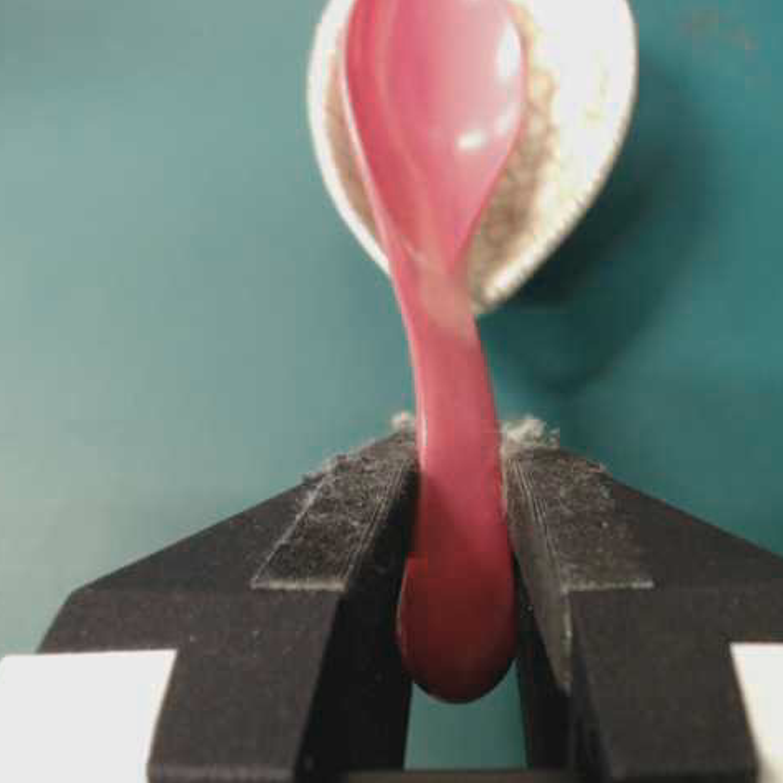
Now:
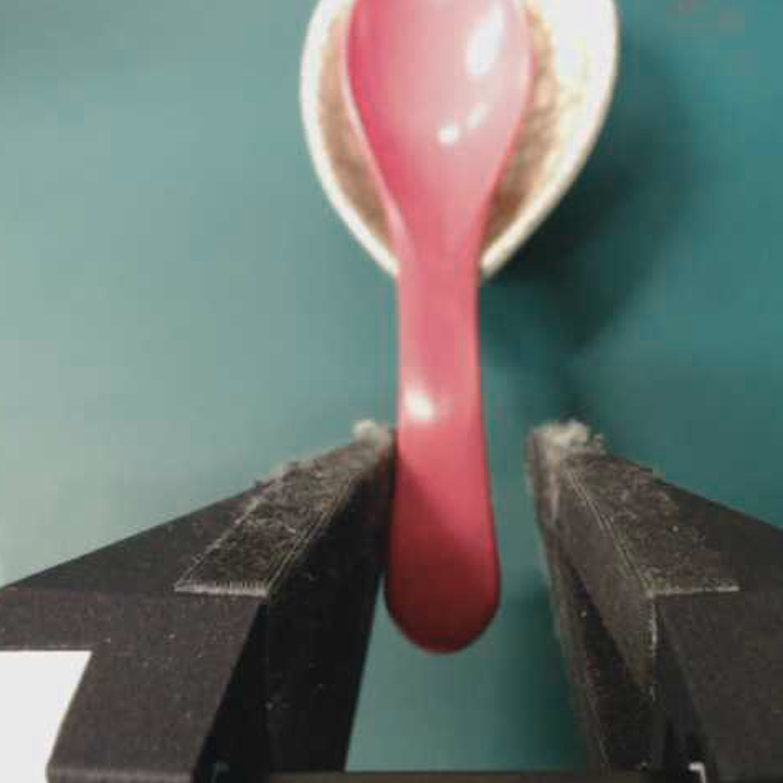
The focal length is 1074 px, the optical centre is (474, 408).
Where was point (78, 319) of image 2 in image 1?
[76, 336]
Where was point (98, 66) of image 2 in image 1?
[97, 75]
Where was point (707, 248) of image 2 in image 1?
[728, 270]
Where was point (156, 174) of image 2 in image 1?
[157, 186]
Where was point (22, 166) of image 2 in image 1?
[17, 176]
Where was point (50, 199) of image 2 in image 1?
[46, 210]
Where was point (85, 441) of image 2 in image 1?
[82, 464]
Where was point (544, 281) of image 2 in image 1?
[560, 302]
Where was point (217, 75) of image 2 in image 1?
[220, 85]
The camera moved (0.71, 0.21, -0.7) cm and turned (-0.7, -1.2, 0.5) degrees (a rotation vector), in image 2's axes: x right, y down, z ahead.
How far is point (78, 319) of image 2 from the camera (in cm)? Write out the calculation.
Same point in image 1: (76, 336)
Lens distortion: small
Without the rotation = (76, 336) rotated by (0.7, 1.2, -0.5) degrees = (100, 327)
Disparity in x = 100 - 78 = 22 px
Pixels from centre = 100 - 474 = -374 px
Depth = (focal length * move right - pixels from centre * move ahead) / disparity = (1074 * 0.71 - (-374) * (-0.7)) / 22 = (762.54 - 261.8) / 22 = 500.74 / 22 = 22.8 cm
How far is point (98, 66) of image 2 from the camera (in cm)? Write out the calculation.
Same point in image 1: (97, 75)
Lens distortion: small
Without the rotation = (97, 75) rotated by (0.7, 1.2, -0.5) degrees = (118, 66)
Disparity in x = 118 - 98 = 20 px
Pixels from centre = 118 - 474 = -356 px
Depth = (focal length * move right - pixels from centre * move ahead) / disparity = (1074 * 0.71 - (-356) * (-0.7)) / 20 = (762.54 - 249.2) / 20 = 513.34 / 20 = 25.7 cm
